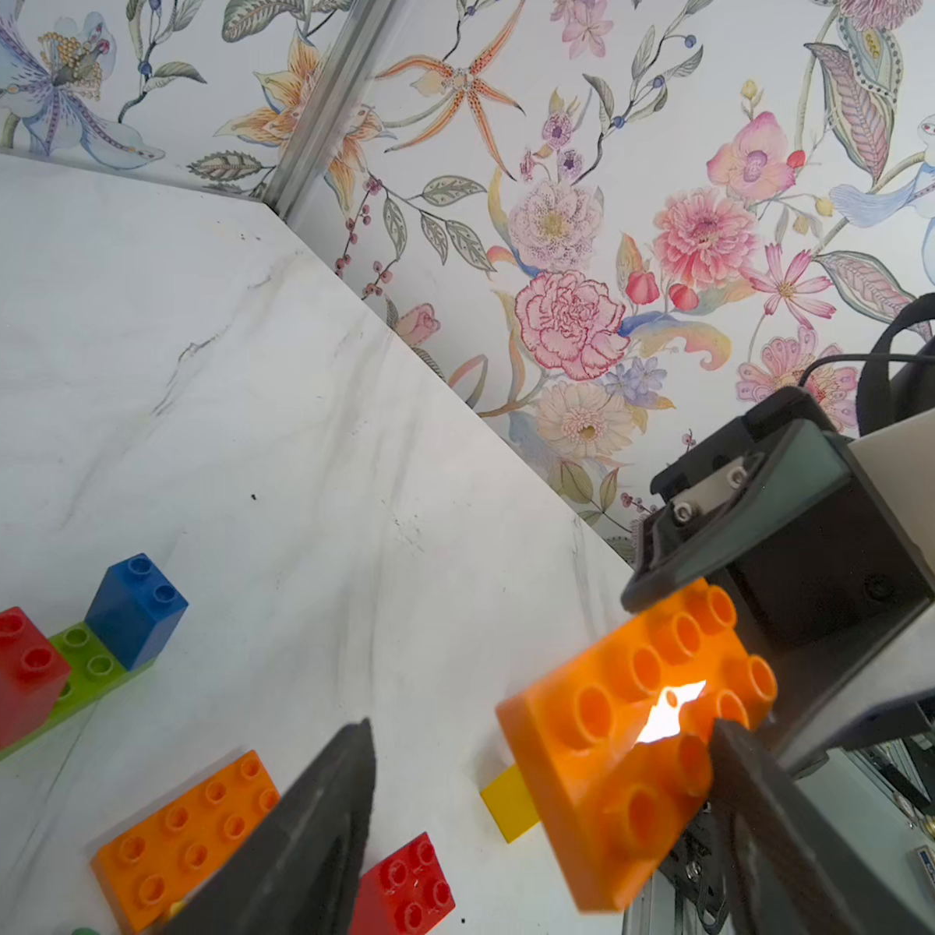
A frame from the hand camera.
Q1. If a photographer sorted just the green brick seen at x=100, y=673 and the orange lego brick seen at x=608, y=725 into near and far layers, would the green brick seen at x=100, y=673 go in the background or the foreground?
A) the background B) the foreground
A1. A) the background

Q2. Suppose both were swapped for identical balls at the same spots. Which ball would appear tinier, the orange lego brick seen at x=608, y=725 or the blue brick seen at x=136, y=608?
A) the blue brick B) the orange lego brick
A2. A) the blue brick

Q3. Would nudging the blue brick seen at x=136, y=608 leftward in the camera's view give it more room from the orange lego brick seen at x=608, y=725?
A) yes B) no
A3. A) yes

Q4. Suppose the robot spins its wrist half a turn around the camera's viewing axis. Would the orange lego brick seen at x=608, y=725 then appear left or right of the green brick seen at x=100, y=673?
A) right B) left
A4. B) left

